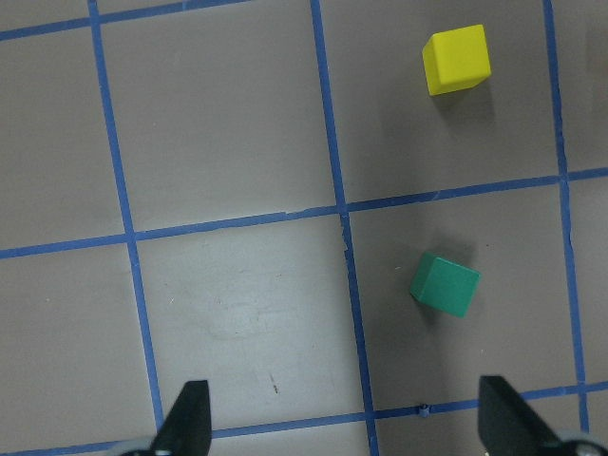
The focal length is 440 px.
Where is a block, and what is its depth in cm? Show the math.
Location: (454, 54)
Edges: (423, 66), (488, 53)
Span in the image = sqrt((488 - 423)^2 + (66 - 53)^2) = 66 px
Actual span ≈ 6.3 cm
Depth = focal length * actual span / span in the image = 440 * 6.3 / 66 = 42.0 cm
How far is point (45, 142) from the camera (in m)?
0.49
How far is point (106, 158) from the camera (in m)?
0.49
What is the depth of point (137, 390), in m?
0.51
